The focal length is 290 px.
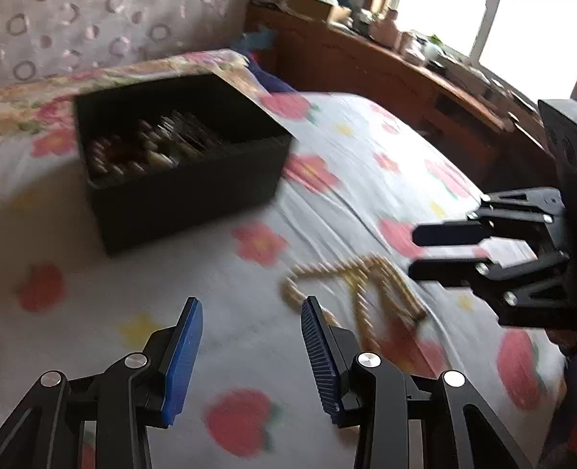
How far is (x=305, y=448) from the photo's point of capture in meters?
0.12

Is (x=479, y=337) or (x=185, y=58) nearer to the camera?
(x=479, y=337)

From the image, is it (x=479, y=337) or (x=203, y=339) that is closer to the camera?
(x=203, y=339)

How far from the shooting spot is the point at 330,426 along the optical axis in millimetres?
125

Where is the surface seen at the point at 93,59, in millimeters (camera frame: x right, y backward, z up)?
(-1191, -1302, 1122)

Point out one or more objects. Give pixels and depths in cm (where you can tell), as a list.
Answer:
- black open box (182, 159)
- wooden sideboard (397, 78): 118.9 cm
- long pearl necklace (359, 284)

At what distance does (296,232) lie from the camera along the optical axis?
0.20 meters

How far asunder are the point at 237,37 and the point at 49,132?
82.43 inches

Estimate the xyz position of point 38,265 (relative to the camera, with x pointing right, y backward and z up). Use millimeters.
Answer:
(-152, -132, -20)

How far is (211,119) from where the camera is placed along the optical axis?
23.9cm

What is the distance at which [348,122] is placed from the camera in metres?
0.35

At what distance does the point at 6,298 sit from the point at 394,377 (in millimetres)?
198

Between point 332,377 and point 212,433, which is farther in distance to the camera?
point 212,433

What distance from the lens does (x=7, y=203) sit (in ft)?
0.49

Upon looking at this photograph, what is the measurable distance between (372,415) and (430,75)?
145.6cm

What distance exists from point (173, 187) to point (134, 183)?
0.02m

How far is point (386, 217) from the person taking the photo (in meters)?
0.24

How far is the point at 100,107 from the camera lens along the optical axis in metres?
0.18
